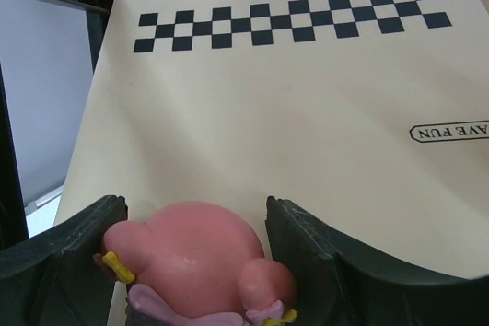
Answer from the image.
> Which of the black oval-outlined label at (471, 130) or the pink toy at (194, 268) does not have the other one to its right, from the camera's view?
the black oval-outlined label
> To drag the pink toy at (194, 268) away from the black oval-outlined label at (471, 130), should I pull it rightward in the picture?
no
